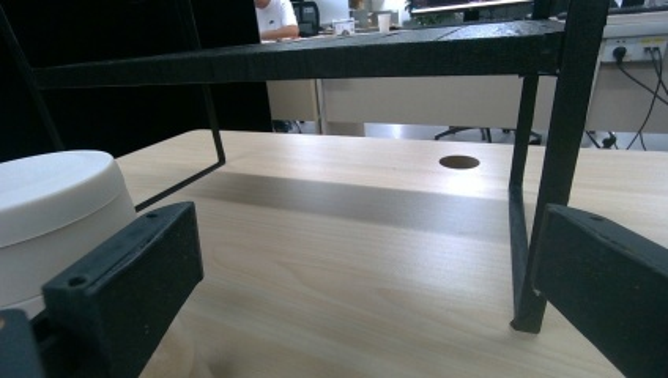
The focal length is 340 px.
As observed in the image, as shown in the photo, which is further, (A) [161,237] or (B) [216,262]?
(B) [216,262]

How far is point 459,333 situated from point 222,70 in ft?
0.968

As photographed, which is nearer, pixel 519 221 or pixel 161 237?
pixel 161 237

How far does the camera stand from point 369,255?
411 mm

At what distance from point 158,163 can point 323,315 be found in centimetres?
63.5

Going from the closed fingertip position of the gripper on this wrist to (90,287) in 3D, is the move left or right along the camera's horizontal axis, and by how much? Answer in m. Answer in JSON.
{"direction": "left", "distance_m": 0.047}

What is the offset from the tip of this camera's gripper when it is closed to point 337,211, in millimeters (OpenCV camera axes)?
(-2, 27, 403)

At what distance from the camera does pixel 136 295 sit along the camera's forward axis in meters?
0.063

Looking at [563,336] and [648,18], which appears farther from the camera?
[648,18]

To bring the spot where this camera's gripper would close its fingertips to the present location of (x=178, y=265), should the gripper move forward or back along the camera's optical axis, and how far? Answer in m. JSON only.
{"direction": "back", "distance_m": 0.034}

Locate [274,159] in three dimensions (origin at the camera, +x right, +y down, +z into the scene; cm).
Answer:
(-12.8, -6.4, 74.9)

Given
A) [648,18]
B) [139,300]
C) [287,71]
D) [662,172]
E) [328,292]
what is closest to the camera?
[139,300]

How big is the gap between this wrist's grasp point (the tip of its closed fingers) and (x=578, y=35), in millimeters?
171

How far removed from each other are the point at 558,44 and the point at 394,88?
1.539 meters

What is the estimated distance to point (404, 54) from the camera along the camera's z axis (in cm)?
22.1

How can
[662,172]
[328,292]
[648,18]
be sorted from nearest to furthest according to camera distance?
[328,292] < [662,172] < [648,18]

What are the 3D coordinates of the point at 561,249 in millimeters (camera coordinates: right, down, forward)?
(54, 14, 81)

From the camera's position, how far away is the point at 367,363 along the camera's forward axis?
0.912 feet

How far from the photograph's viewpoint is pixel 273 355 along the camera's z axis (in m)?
0.294

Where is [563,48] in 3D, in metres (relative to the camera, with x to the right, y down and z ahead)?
(0.129, -0.079, 0.191)

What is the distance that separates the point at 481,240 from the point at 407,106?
1.351m

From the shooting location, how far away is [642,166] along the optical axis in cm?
55.7

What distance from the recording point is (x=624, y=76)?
4.086ft

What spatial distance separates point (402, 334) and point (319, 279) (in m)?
0.113

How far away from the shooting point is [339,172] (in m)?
0.651

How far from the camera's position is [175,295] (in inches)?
3.02

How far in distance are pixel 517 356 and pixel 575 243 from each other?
0.246 m
